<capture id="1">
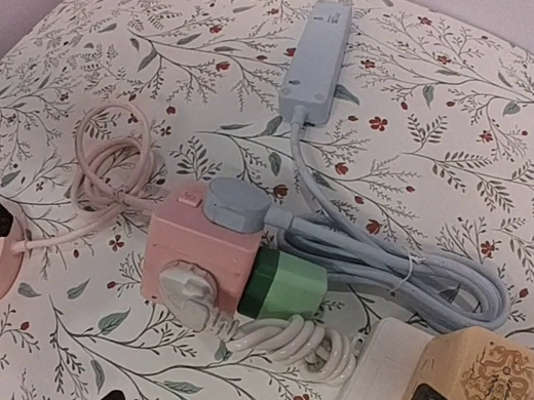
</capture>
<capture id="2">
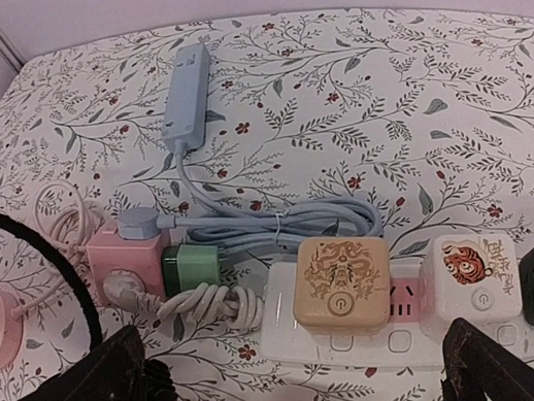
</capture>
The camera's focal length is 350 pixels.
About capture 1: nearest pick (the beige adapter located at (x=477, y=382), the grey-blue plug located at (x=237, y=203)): beige adapter
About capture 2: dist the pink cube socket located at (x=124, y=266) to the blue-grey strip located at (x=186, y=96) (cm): 22.2
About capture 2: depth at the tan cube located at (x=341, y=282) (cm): 19.6
